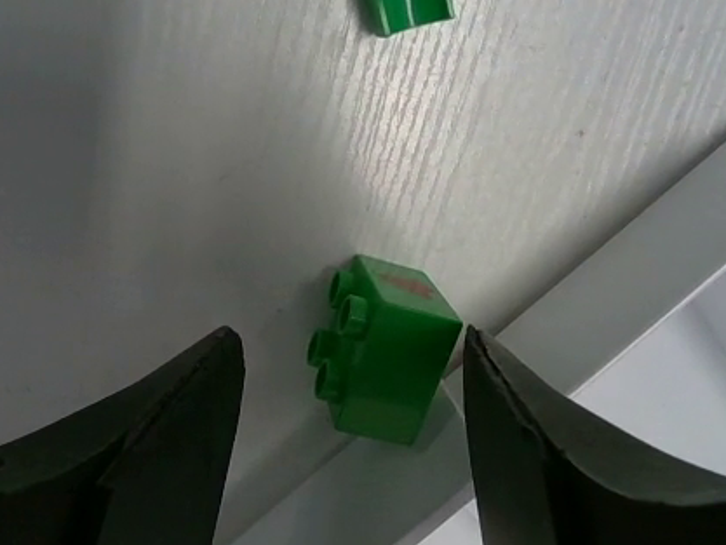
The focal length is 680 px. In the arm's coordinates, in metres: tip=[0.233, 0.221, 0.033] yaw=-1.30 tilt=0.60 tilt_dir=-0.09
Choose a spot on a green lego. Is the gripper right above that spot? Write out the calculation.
Green lego: at (382, 357)
Going straight down, the gripper lands at: (351, 343)
Error right in the picture ≈ 0.006 m
Error up in the picture ≈ -0.002 m
Picture right, in the arm's axes = (cos(yaw), sin(yaw)) = (cos(-1.30), sin(-1.30)) = (0.267, -0.964)
Picture up, in the arm's axes = (-sin(yaw), cos(yaw)) = (0.964, 0.267)
Move = error right × picture right + error up × picture up = 0.006 × (0.267, -0.964) + (-0.002) × (0.964, 0.267) = (0.000, -0.006) m
New position = tip + move = (0.233, 0.221) + (0.000, -0.006) = (0.233, 0.215) m
Distance to move = √(0.000² + (-0.006)²) = 0.006 m
Lined up (within 0.02 m)? 0.006 < 0.02, so yes
